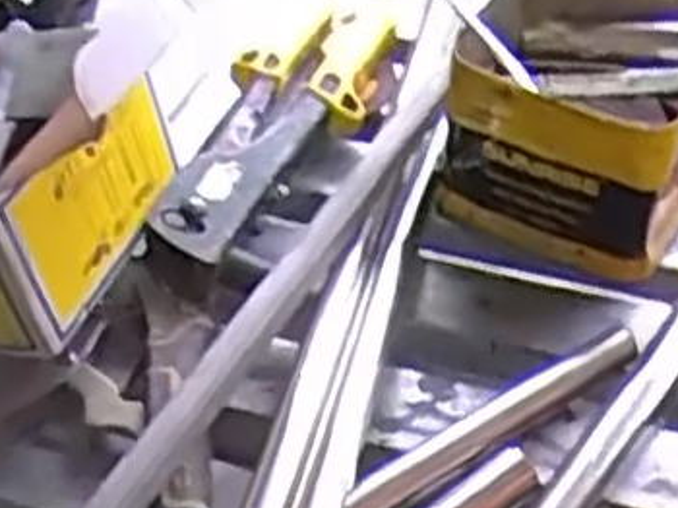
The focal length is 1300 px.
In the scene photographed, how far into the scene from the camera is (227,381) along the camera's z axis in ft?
1.77

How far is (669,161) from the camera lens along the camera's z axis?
1.900ft

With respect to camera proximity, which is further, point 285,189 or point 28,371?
point 285,189

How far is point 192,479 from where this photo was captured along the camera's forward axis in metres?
0.51

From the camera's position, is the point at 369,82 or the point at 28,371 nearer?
the point at 28,371

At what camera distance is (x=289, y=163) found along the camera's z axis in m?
0.65

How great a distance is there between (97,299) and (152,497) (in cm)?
10.7

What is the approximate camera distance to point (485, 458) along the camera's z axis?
52.1cm

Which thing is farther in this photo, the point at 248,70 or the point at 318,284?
the point at 248,70

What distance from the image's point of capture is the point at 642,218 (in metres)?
0.59

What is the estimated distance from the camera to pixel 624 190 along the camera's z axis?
0.58 meters

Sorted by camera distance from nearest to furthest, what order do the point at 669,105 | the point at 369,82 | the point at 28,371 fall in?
the point at 28,371, the point at 669,105, the point at 369,82

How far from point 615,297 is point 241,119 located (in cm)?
20.5

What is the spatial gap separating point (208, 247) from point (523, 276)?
171 millimetres

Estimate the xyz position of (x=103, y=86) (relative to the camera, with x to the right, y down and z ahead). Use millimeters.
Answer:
(-77, -55, 437)

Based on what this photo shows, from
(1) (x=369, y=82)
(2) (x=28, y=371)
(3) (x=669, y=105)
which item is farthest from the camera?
(1) (x=369, y=82)

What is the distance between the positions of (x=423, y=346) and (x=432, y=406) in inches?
1.33

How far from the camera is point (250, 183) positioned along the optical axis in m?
0.62

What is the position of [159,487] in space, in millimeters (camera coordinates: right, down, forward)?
(-69, 90, 497)

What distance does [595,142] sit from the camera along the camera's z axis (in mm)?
571

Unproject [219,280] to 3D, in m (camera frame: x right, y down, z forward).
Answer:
(-0.053, 0.012, 0.584)

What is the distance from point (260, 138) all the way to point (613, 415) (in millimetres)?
226

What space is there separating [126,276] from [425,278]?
0.14m
